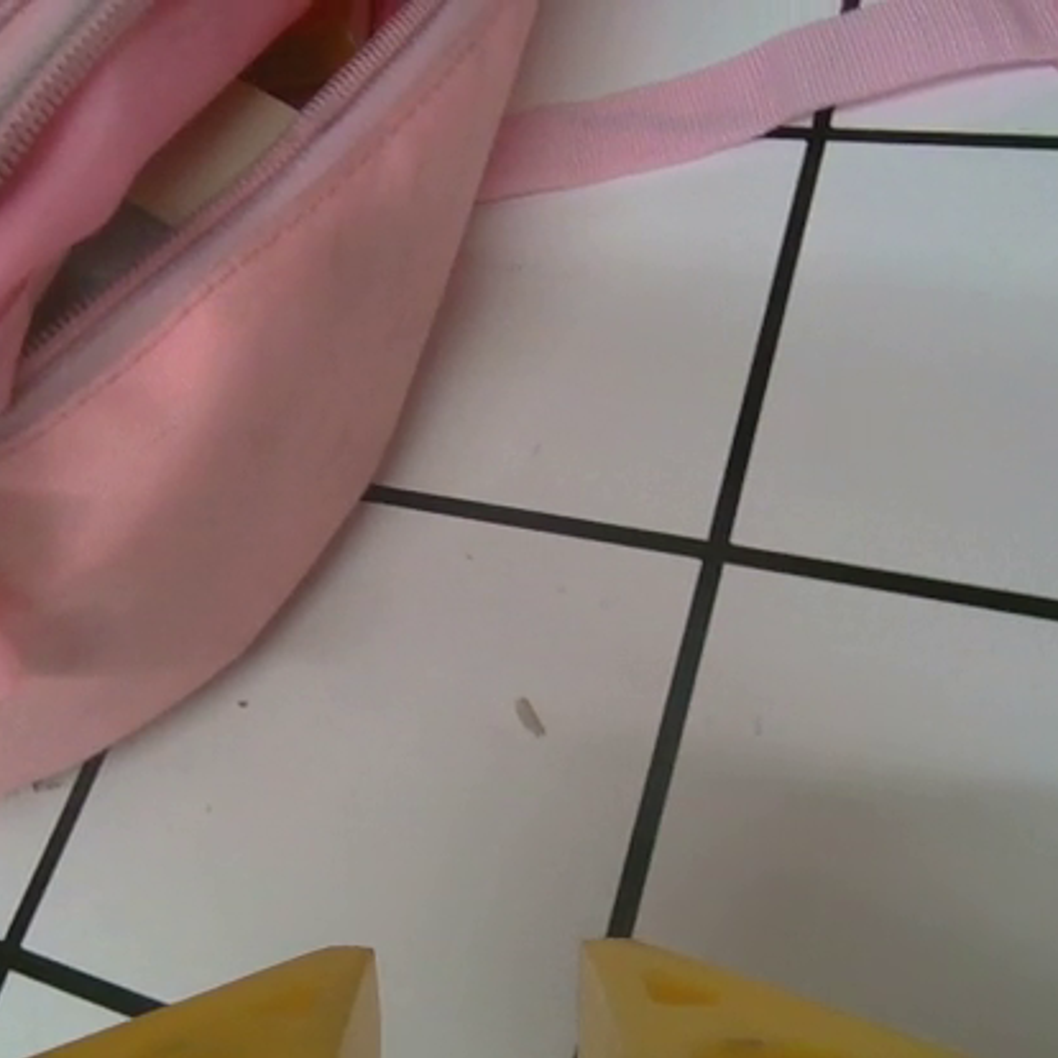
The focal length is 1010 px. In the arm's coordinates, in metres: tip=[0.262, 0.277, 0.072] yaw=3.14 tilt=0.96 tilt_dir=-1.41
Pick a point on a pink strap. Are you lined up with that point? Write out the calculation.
Pink strap: pixel (790, 88)
Where the gripper would land if lowered vertically: (577, 1050)
Offset right in the picture: about 0.061 m
Offset up in the picture: about 0.188 m
Picture right, in the arm's axes = (cos(yaw), sin(yaw)) = (cos(3.14), sin(3.14)) = (-1.000, 0.002)
Picture up, in the arm's axes = (-sin(yaw), cos(yaw)) = (-0.002, -1.000)
Move = offset right * picture right + offset up * picture up = 0.061 * (-1.000, 0.002) + 0.188 * (-0.002, -1.000) = (-0.061, -0.188) m
Goal = tip + move = (0.262, 0.277) + (-0.061, -0.188) = (0.201, 0.089) m
Distance to move = sqrt((-0.061)^2 + (-0.188)^2) = 0.198 m
Lined up (within 0.02 m)? 0.198 >= 0.02, so no
